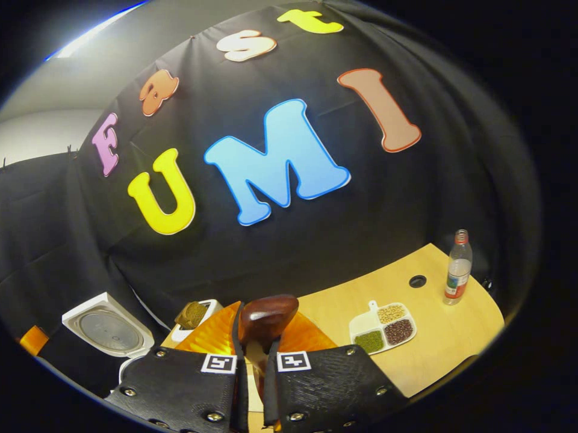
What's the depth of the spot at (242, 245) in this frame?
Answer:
54.8 cm
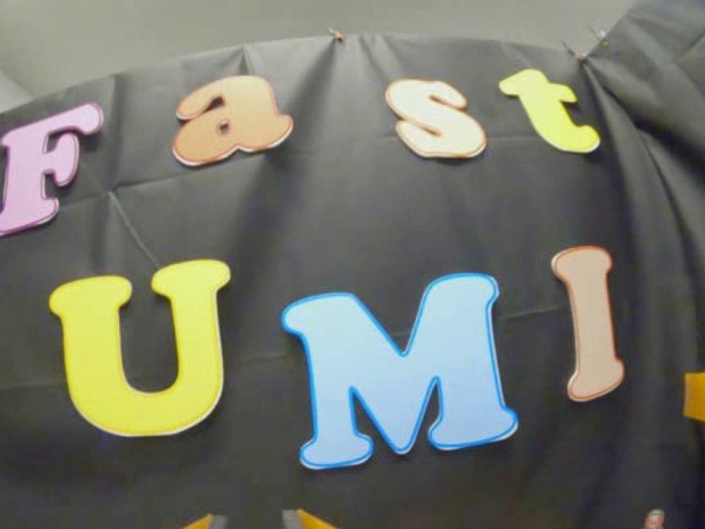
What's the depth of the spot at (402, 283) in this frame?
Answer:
70.5 cm
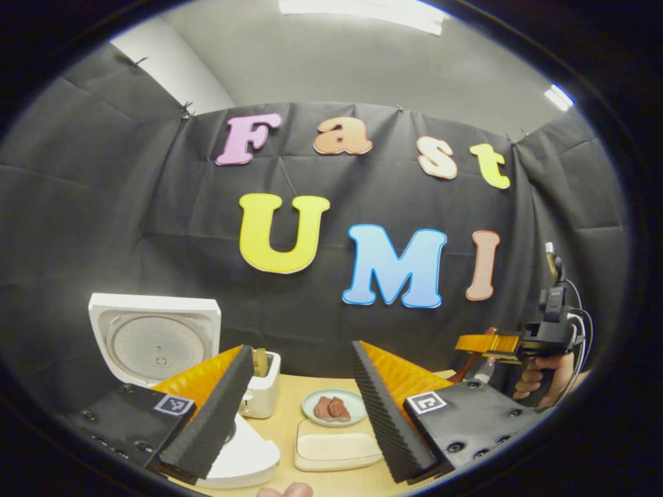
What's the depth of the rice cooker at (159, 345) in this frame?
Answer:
29.4 cm
